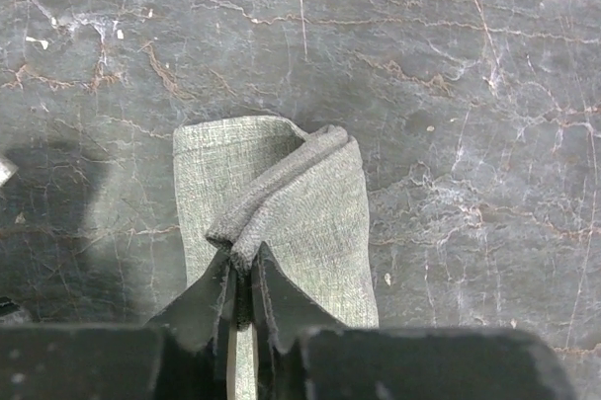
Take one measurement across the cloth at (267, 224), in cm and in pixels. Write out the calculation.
Physical size ≈ 7.9 cm
Edge pixels: (181, 232), (367, 216)
Size in pixels = √((367 - 181)² + (232 - 216)²) = 187 px
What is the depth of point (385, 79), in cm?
19.8
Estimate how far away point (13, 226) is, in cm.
18.1
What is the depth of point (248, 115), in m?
0.191
